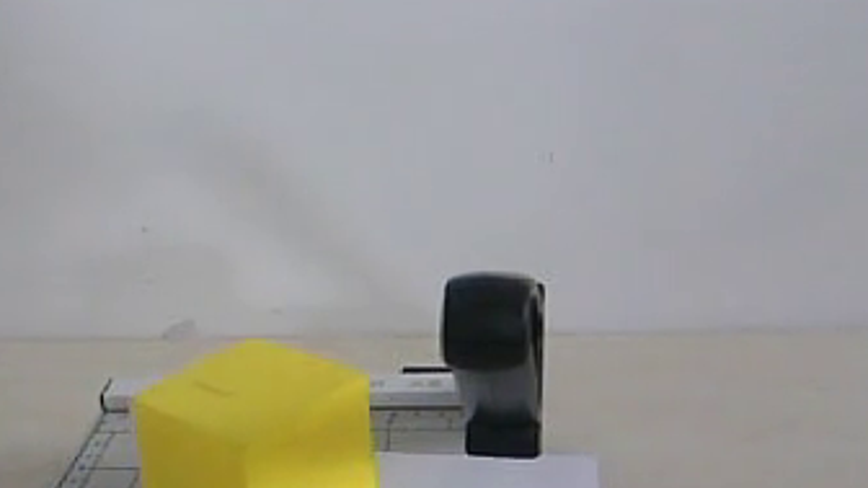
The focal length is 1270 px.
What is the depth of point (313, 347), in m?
0.698
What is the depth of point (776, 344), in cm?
65.6
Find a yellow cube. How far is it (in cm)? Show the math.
Position in the image: (254, 440)
Edge pixels: (143, 477), (373, 457)
Size in the image = √((373 - 143)² + (477 - 457)²) = 231 px
Real size ≈ 8.1 cm
Distance = focal length · real size / size in the image = 1270 · 8.1 / 231 = 44.5 cm
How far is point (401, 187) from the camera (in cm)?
66.9
